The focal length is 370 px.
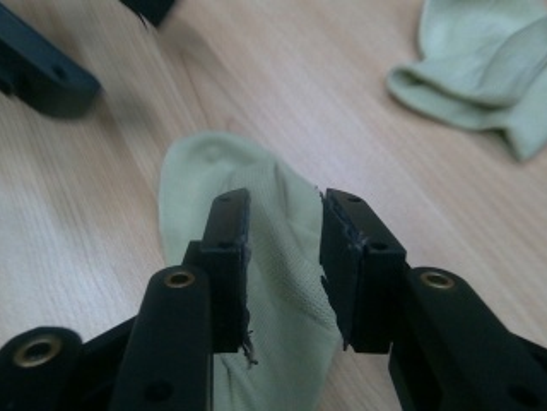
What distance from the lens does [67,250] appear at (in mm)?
141

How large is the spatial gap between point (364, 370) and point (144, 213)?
0.334 ft

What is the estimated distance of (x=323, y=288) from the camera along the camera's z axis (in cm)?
11.7

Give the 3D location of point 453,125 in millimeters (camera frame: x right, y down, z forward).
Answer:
(84, -37, 179)

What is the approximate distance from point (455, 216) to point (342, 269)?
10.0cm

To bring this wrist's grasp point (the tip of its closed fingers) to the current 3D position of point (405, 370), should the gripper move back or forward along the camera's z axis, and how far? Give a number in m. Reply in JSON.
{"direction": "back", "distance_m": 0.043}

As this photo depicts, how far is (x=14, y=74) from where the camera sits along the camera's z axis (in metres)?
0.103

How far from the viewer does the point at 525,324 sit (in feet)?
0.475

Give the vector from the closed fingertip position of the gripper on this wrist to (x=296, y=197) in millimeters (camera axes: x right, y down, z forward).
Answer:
(8, -9, 34)

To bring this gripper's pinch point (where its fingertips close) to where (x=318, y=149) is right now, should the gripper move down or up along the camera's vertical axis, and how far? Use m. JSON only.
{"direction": "up", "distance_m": 0.032}

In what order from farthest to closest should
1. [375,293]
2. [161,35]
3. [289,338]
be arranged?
1. [161,35]
2. [289,338]
3. [375,293]

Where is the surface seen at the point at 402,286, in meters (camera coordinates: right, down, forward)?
(0.025, 0.016, 0.074)

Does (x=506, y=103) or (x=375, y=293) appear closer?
(x=375, y=293)

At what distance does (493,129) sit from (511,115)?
1.1 cm

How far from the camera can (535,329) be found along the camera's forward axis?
0.144 metres

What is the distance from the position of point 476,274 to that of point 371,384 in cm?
6.1

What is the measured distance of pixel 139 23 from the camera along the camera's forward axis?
0.642 ft

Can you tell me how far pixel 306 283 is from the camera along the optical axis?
116 mm

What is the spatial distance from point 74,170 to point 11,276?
0.049 m

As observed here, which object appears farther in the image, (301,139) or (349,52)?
(349,52)

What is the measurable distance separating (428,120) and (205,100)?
10.7 cm

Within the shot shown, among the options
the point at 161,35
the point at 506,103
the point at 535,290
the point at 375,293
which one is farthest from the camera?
the point at 161,35

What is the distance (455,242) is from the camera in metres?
0.157

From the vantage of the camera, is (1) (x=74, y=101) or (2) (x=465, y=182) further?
(2) (x=465, y=182)

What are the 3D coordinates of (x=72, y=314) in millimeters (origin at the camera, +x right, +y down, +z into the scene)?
(-74, 40, 131)

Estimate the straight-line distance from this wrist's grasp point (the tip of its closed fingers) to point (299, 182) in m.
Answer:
0.048

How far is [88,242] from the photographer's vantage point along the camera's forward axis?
5.63 inches
